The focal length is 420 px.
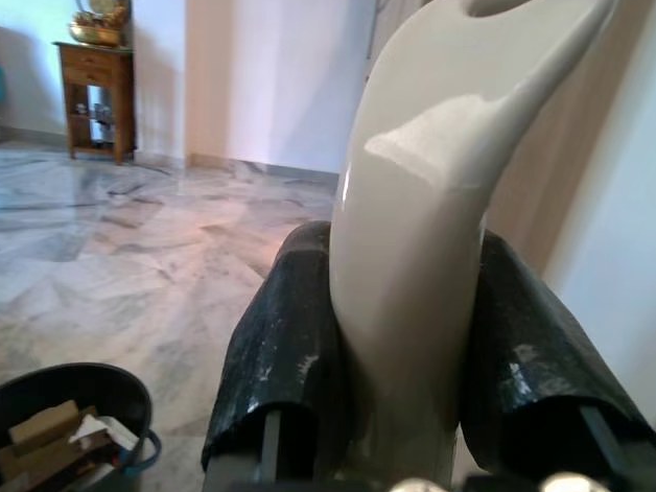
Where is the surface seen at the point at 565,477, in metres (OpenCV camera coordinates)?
(0.038, 0.037, 0.068)

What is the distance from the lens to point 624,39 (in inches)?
31.86

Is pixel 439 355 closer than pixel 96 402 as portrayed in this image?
Yes

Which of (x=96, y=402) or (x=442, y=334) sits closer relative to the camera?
(x=442, y=334)

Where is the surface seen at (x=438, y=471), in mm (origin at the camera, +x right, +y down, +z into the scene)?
(18, 36, 68)

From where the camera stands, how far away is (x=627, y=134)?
0.826 metres

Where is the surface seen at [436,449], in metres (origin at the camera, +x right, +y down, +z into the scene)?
(0.017, 0.032, 0.066)

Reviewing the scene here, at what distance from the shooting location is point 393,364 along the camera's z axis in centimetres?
6.1

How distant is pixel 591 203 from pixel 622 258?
0.509 feet

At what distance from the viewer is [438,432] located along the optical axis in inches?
2.57

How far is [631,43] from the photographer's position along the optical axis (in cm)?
80.9

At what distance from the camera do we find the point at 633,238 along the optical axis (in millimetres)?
775

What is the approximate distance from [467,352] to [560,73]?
0.051m

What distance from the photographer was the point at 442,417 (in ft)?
0.211

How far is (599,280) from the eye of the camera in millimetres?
843

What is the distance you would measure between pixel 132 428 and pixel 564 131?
1042 mm

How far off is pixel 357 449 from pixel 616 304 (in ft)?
2.986

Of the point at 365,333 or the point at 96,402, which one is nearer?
the point at 365,333

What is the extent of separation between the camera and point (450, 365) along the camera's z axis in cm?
6.1

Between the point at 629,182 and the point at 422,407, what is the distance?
37.15 inches

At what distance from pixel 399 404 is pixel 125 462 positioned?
0.711 metres
